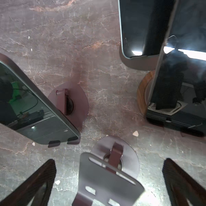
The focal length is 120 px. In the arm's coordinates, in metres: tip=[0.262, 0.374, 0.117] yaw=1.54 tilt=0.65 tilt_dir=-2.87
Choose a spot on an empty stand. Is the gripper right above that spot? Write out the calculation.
Empty stand: at (105, 180)
Going straight down, the gripper lands at: (106, 166)
Gap right in the picture ≈ -0.003 m
Gap up in the picture ≈ -0.015 m
Picture right, in the arm's axes = (cos(yaw), sin(yaw)) = (cos(1.54), sin(1.54)) = (0.031, 1.000)
Picture up, in the arm's axes = (-sin(yaw), cos(yaw)) = (-1.000, 0.031)
Move = gap right * picture right + gap up * picture up = -0.003 * (0.031, 1.000) + (-0.015) * (-1.000, 0.031) = (0.015, -0.003) m
New position = tip + move = (0.262, 0.374) + (0.015, -0.003) = (0.277, 0.371) m
Length of the move = sqrt(0.015^2 + (-0.003)^2) = 0.015 m
Lined up (within 0.02 m)? 0.015 < 0.02, so yes
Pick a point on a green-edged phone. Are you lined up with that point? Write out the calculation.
Green-edged phone: at (13, 99)
Going straight down, the gripper lands at: (106, 166)
Gap right in the picture ≈ -0.087 m
Gap up in the picture ≈ 0.051 m
Picture right, in the arm's axes = (cos(yaw), sin(yaw)) = (cos(1.54), sin(1.54)) = (0.031, 1.000)
Picture up, in the arm's axes = (-sin(yaw), cos(yaw)) = (-1.000, 0.031)
Move = gap right * picture right + gap up * picture up = -0.087 * (0.031, 1.000) + 0.051 * (-1.000, 0.031) = (-0.054, -0.085) m
New position = tip + move = (0.262, 0.374) + (-0.054, -0.085) = (0.208, 0.289) m
Length of the move = sqrt((-0.054)^2 + (-0.085)^2) = 0.101 m
Lined up (within 0.02 m)? 0.101 >= 0.02, so no
